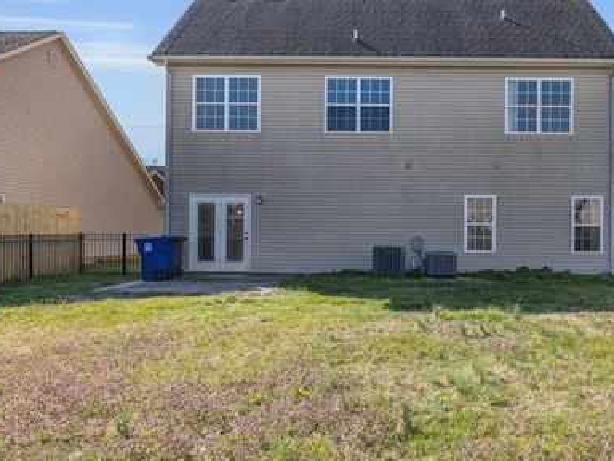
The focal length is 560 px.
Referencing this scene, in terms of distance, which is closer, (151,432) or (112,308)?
(151,432)

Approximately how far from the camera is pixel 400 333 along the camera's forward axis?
23.5ft

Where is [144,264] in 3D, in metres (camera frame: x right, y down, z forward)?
(-4.00, 0.87, 14.77)

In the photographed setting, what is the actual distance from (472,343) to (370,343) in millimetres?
1263

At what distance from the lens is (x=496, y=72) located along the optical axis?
49.1ft

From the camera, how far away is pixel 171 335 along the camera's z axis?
25.1 ft

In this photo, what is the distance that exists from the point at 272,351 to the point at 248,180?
9761 mm

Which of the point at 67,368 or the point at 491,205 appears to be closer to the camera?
the point at 67,368

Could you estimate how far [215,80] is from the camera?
52.9ft

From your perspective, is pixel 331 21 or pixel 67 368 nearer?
pixel 67 368

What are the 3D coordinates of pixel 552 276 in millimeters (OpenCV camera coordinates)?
(6379, 1182, 13722)

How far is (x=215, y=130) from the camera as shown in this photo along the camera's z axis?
16016 millimetres

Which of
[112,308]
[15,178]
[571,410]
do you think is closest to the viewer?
[571,410]

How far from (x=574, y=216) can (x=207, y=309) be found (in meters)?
10.4

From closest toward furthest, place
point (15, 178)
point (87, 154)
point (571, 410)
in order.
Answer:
point (571, 410) → point (15, 178) → point (87, 154)

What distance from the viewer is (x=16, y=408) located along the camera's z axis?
16.4 feet

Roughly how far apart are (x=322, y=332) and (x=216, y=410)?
9.56 feet

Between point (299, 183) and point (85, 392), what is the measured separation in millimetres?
10814

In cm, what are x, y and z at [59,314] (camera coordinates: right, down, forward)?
(-387, 134, 952)

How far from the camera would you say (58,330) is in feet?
27.3

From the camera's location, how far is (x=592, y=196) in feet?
47.4

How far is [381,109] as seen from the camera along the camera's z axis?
50.6 feet

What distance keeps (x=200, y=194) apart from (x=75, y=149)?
8739 millimetres
